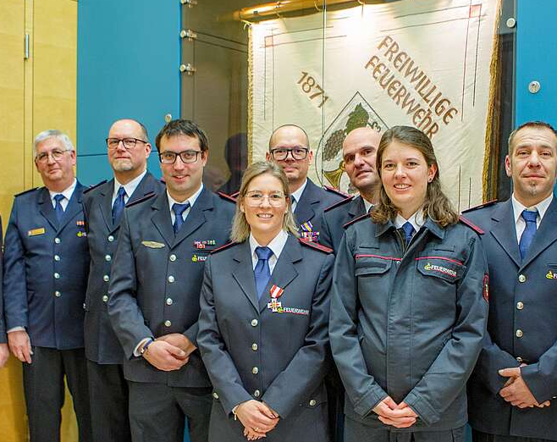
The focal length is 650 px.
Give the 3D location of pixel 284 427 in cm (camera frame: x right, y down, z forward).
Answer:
(2, 74, 234)

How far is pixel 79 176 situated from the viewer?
13.9ft

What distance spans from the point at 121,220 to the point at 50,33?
69.9 inches

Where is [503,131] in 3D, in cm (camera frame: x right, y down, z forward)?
(97, -38, 280)

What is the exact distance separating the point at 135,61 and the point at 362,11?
1514mm

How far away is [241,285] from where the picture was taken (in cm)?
240

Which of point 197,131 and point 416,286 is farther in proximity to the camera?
point 197,131

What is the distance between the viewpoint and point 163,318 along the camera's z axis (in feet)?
8.78

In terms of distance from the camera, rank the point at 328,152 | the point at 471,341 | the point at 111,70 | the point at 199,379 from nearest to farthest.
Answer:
1. the point at 471,341
2. the point at 199,379
3. the point at 328,152
4. the point at 111,70

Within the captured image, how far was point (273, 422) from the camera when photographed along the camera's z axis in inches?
88.7

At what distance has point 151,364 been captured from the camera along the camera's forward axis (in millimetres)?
2678

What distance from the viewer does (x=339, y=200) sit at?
118 inches

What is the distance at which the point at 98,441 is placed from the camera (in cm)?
319

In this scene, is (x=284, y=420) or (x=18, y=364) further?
(x=18, y=364)

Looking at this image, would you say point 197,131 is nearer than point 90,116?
Yes

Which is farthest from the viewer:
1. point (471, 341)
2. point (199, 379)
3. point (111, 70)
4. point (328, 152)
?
point (111, 70)

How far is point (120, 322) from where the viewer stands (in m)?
2.66

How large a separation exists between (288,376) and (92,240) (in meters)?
1.37

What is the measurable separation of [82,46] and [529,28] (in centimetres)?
275

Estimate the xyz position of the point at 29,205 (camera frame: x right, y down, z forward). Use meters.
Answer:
(-1.33, -0.08, 3.49)

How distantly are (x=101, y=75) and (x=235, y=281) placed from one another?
226 cm

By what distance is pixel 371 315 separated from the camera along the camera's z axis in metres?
2.22

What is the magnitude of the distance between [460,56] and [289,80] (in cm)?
93
